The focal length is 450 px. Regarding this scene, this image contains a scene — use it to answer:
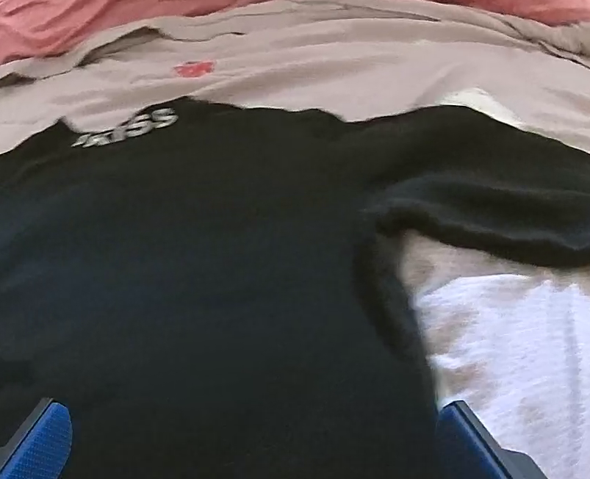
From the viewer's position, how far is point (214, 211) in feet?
0.888

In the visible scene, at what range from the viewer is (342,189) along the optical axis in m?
0.277

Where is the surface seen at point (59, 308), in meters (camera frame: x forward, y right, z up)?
(0.217, -0.126, -0.036)

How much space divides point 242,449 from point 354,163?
200 mm

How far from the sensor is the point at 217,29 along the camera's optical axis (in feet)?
1.884

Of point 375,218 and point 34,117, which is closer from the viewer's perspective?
point 375,218

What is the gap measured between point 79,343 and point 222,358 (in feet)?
0.244

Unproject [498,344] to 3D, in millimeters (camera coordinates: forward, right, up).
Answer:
(182, 92, -45)

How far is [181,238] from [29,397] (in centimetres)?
12.3

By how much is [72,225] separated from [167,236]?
0.246ft

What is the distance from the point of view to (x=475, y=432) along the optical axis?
0.089m

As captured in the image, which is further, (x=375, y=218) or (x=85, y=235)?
(x=85, y=235)

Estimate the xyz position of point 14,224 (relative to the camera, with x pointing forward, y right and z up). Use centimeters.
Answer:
(28.1, -20.2, 1.5)

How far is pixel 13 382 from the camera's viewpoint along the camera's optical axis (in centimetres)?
18.0

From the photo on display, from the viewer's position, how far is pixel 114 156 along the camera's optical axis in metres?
0.340

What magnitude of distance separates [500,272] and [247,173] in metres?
0.172

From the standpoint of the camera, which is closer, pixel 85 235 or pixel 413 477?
pixel 413 477

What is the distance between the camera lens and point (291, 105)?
396mm

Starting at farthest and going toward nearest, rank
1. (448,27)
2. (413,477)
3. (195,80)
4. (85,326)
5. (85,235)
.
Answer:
(448,27) → (195,80) → (85,235) → (85,326) → (413,477)

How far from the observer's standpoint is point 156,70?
0.485 metres

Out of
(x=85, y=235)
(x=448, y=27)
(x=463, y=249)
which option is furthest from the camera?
(x=448, y=27)

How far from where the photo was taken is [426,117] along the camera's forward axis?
0.317 metres

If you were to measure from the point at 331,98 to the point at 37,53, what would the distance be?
48.1 centimetres
